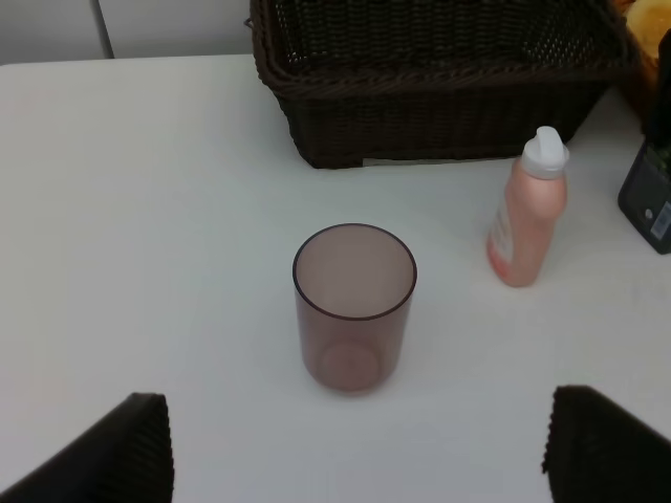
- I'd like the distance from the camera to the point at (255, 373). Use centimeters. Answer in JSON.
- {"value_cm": 42.1}
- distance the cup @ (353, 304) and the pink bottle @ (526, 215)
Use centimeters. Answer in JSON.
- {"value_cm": 12.9}
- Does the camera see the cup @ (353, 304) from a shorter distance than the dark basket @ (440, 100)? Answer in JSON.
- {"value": true}
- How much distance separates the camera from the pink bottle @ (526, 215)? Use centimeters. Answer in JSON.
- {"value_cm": 42.5}
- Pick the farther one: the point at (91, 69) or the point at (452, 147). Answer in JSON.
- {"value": "point at (91, 69)"}
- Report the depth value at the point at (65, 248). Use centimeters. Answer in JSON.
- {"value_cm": 48.6}
